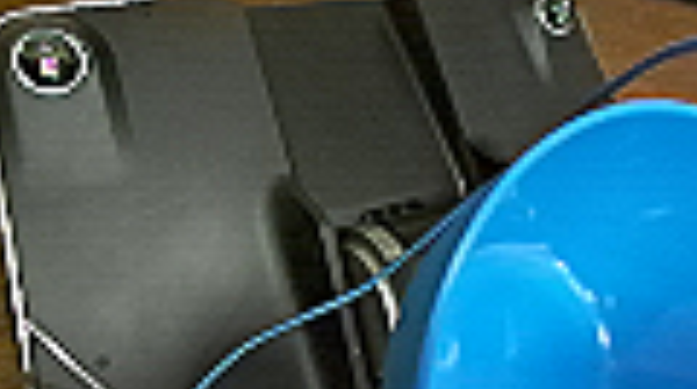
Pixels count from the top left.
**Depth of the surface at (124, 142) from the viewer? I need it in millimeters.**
415 mm.

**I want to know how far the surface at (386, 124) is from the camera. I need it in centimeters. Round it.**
55 cm.

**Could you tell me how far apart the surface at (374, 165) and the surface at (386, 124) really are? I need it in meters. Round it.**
0.05 m.

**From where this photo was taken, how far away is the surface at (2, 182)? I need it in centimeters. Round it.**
37 cm.

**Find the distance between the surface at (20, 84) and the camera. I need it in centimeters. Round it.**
39 cm.

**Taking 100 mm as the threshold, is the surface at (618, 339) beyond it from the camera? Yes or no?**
Yes.

